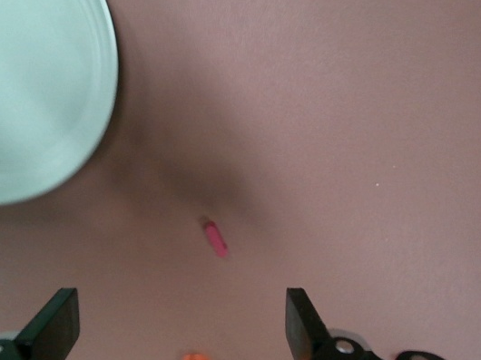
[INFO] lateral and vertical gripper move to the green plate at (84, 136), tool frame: 0.070 meters left, then 0.073 meters up
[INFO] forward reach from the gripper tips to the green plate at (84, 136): 0.076 meters
